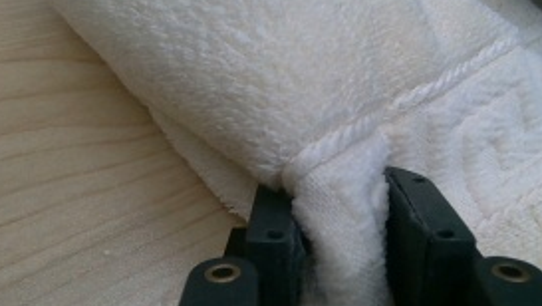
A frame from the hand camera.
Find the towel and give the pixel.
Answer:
(344, 271)
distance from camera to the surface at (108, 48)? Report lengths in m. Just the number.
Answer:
0.093
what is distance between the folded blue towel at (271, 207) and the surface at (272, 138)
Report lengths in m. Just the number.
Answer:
not in this picture
